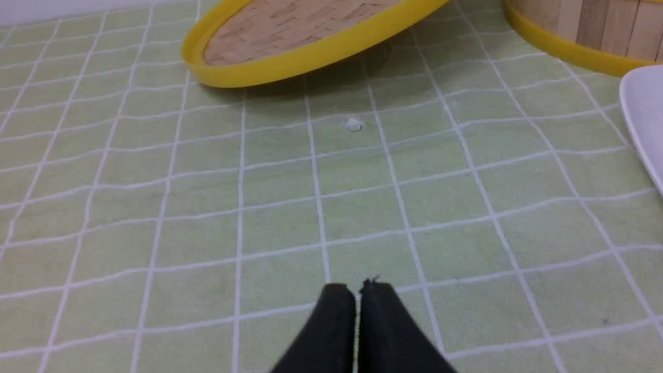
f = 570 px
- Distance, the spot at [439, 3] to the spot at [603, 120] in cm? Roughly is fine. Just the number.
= 13
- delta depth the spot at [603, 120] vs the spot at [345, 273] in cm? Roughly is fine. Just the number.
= 6
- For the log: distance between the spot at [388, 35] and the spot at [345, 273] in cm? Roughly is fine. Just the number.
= 15
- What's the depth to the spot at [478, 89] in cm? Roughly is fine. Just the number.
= 41
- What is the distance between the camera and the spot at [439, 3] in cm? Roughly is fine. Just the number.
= 36
